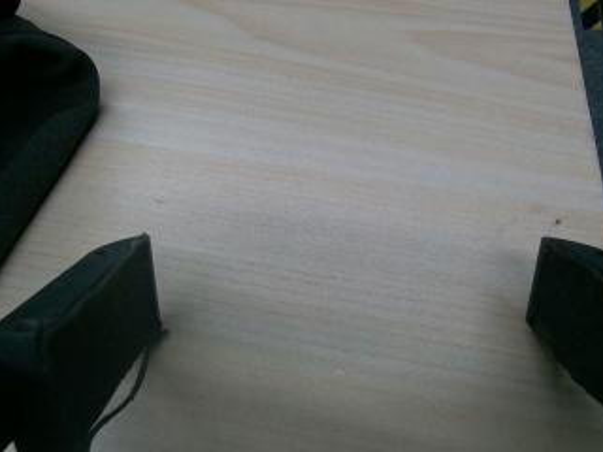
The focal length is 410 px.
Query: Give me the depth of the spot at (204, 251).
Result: Approx. 10.9 cm
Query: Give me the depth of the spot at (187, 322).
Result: Approx. 10.0 cm
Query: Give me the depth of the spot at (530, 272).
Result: Approx. 10.6 cm
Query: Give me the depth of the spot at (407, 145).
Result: Approx. 12.5 cm
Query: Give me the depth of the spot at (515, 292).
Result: Approx. 10.4 cm
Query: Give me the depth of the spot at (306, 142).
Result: Approx. 12.6 cm
